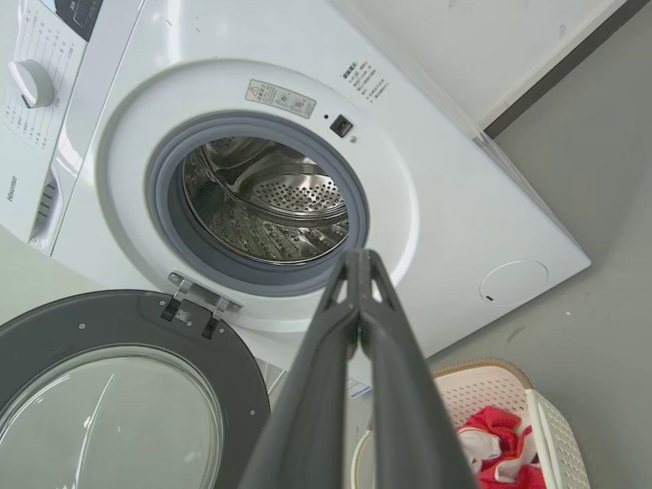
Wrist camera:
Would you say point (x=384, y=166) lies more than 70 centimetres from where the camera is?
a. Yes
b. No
b
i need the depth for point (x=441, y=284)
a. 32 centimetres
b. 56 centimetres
b
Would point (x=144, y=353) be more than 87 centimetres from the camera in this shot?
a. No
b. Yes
a
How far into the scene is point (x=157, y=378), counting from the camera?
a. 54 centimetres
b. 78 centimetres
a
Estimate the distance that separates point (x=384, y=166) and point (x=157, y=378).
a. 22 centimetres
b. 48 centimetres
b
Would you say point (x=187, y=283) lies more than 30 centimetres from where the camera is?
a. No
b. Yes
b
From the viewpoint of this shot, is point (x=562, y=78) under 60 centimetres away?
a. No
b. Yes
a
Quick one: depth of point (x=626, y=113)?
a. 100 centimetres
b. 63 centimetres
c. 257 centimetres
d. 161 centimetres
b
